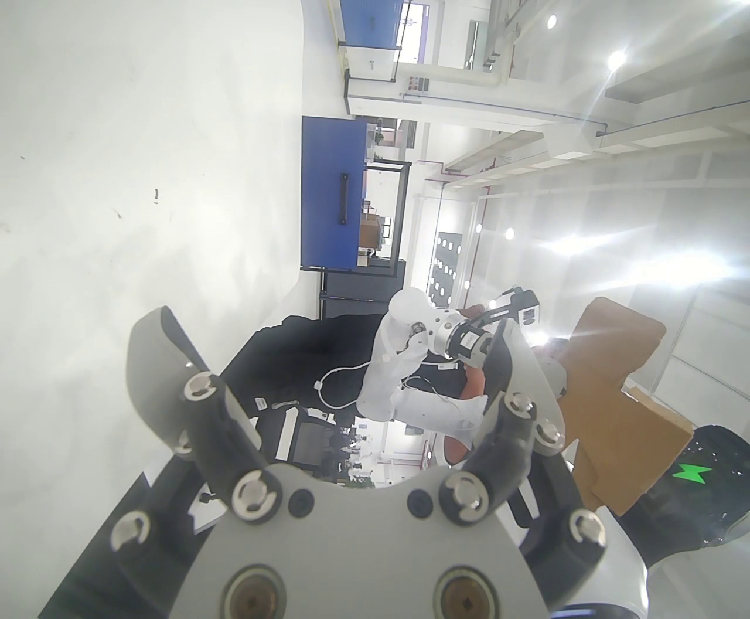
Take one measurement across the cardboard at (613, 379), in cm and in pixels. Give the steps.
Real span ≈ 21.2 cm
Opposite edges: (592, 302), (644, 492)
Apparent span = √((644 - 592)² + (492 - 302)²) = 197 px
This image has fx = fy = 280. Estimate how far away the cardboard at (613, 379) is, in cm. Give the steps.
Distance = focal length · real span / apparent span = 280 · 21.2 / 197 = 30.1 cm
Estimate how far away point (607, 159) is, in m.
4.71
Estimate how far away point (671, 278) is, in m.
3.79
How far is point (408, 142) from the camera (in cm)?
666.6
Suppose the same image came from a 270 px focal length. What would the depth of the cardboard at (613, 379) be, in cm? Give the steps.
Distance = focal length · real span / apparent span = 270 · 21.2 / 197 = 29.1 cm
